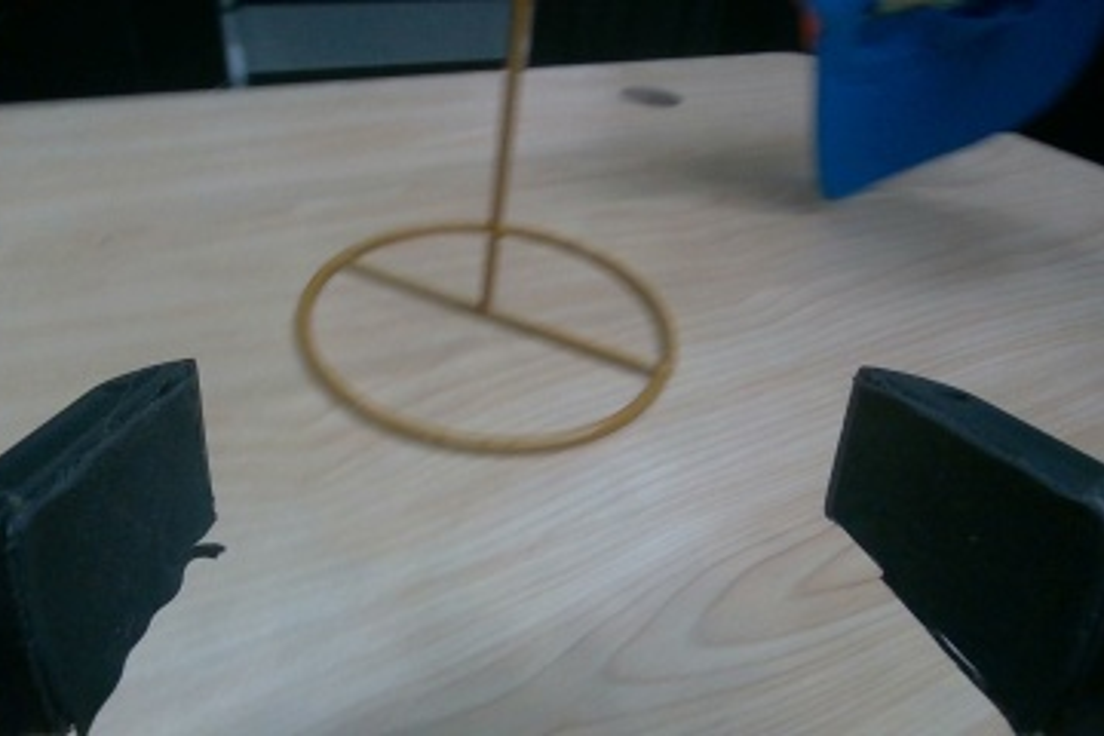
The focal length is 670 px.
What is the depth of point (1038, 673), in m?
0.063
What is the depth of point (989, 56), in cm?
34.6
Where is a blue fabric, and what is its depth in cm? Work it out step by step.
Pixel: (936, 78)
Endpoints: (820, 99), (1053, 99)
Apparent size = 1053 − 820 = 233 px
Real size ≈ 12.1 cm
Depth = focal length × real size / apparent size = 670 × 12.1 / 233 = 34.8 cm
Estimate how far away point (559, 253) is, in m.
0.337
